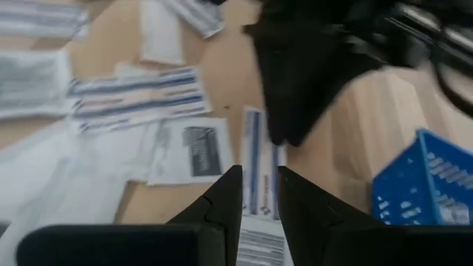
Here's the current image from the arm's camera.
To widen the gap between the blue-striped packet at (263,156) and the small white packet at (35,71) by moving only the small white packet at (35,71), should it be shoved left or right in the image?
left
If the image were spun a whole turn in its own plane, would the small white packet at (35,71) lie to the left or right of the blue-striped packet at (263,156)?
left
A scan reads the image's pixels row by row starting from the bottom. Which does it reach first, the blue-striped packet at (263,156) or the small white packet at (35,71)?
the blue-striped packet
